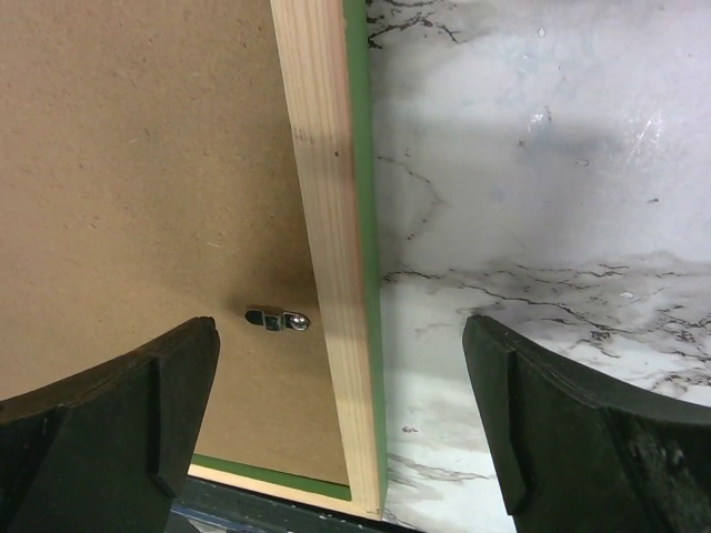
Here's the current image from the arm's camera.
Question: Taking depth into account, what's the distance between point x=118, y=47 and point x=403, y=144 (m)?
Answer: Approximately 0.080 meters.

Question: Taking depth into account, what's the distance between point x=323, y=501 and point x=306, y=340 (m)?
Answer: Approximately 0.110 meters.

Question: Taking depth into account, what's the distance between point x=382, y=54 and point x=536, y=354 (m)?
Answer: Approximately 0.081 meters.

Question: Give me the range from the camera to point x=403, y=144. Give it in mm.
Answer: It's about 118 millimeters away.

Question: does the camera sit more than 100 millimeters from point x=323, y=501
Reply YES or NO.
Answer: YES

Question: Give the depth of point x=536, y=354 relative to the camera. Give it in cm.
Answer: Approximately 10.3 centimeters.

